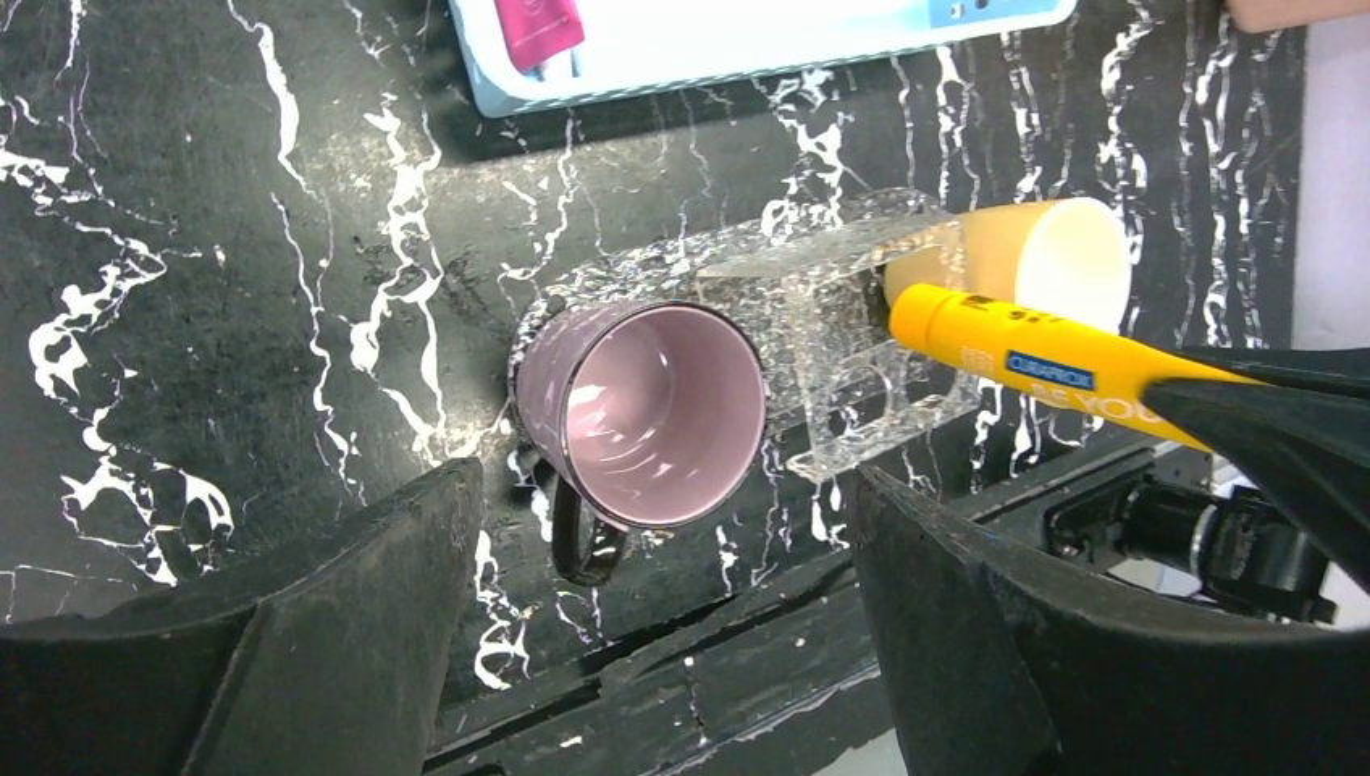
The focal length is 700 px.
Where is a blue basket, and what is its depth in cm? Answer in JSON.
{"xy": [726, 39], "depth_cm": 34.8}
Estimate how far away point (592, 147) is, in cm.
33.1
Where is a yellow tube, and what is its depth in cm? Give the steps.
Position in the image: (1086, 371)
Opposite edges: (1055, 404), (1080, 324)
Size in pixels = sqrt((1080 - 1055)**2 + (404 - 324)**2) = 84 px
Physical size ~ 2.8 cm
Depth = focal length * physical size / size in pixels = 700 * 2.8 / 84 = 23.3 cm
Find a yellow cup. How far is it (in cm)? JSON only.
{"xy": [1049, 262], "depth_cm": 32.4}
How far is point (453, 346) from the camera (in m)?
0.319
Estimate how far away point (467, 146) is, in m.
0.308
